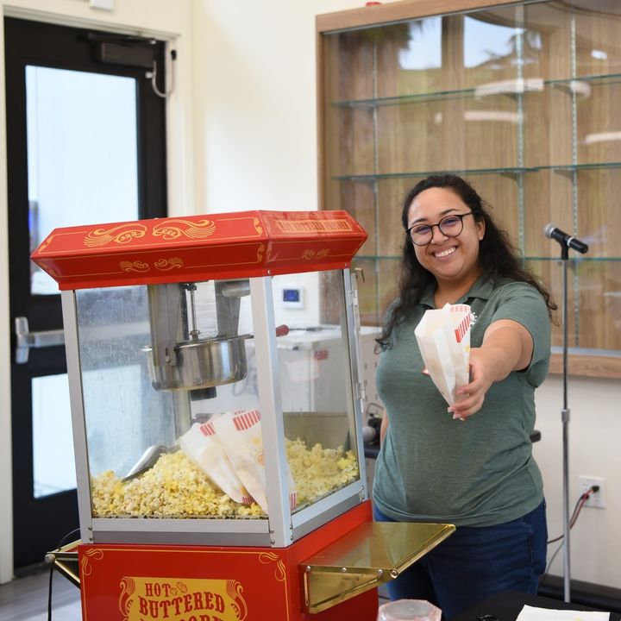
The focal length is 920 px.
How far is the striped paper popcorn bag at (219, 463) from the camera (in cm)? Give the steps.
Edge pixels: (195, 422), (239, 503)
Actual size parallel to the image plane ≈ 15.1 cm
Size in pixels = sqrt((239 - 195)^2 + (503 - 422)^2) = 92 px
Depth = focal length * actual size / size in pixels = 920 * 15.1 / 92 = 151.0 cm
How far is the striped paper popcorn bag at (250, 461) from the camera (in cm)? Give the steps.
Edge pixels: (237, 411), (292, 509)
Actual size parallel to the image plane ≈ 17.9 cm
Size in pixels = sqrt((292 - 237)^2 + (509 - 411)^2) = 112 px
Depth = focal length * actual size / size in pixels = 920 * 17.9 / 112 = 147.0 cm
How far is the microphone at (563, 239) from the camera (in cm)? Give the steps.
Edge pixels: (544, 228), (587, 252)
Actual size parallel to the image plane ≈ 15.3 cm
Size in pixels = sqrt((587 - 544)^2 + (252 - 228)^2) = 49 px
Depth = focal length * actual size / size in pixels = 920 * 15.3 / 49 = 287.3 cm
